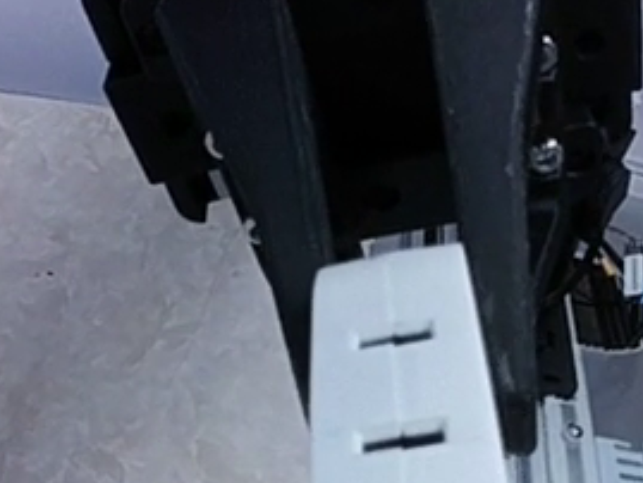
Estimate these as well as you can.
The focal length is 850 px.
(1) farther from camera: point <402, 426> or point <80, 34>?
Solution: point <80, 34>
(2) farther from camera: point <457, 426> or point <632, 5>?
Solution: point <632, 5>
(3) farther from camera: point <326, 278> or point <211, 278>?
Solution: point <211, 278>
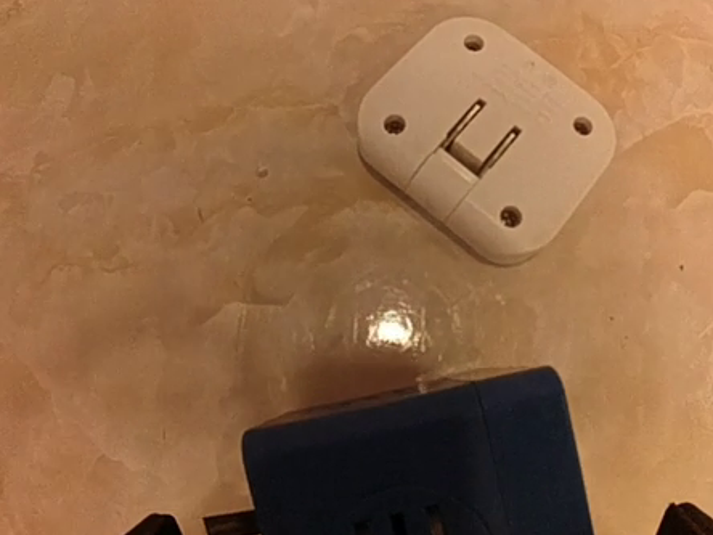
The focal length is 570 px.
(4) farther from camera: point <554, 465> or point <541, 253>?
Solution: point <541, 253>
